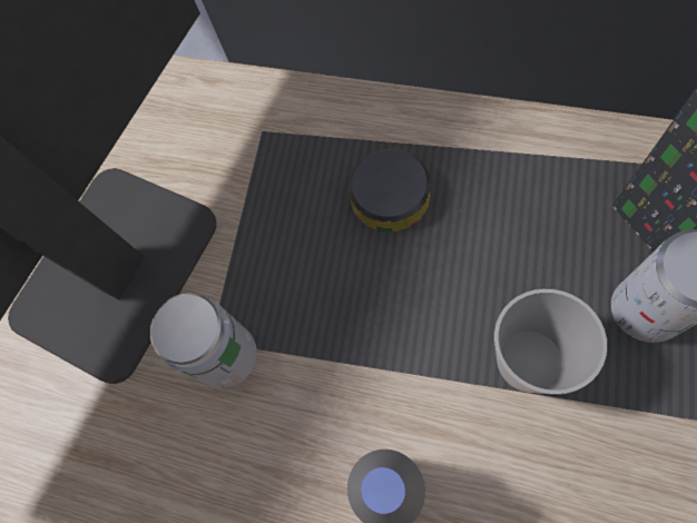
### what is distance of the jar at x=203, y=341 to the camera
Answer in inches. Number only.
19.3

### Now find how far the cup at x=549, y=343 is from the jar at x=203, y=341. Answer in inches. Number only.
12.8

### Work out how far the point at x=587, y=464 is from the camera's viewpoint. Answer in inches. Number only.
21.4

